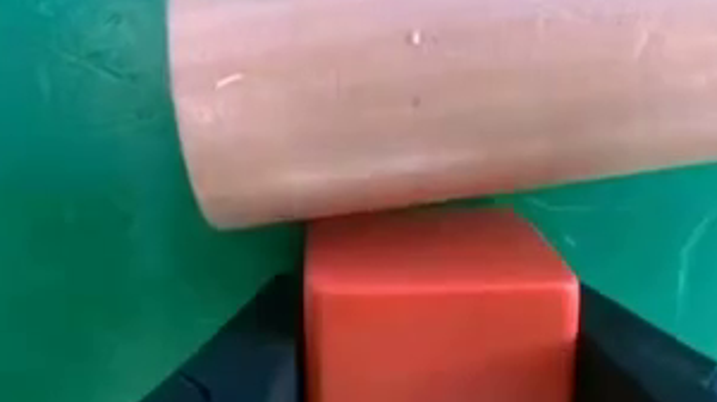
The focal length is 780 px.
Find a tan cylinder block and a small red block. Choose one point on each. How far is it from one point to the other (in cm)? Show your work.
Tan cylinder block: at (510, 58), depth ≈ 7.9 cm
Small red block: at (443, 288), depth ≈ 8.0 cm
Offset across the image ≈ 2.4 cm
Depth offset = 8.0 - 7.9 = 0.1 cm
Total distance = √(offset across the image² + depth offset²) = √(2.4² + 0.1²) = 2.4 cm
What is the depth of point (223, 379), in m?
0.074
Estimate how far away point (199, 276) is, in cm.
11.8
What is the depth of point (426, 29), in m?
0.080
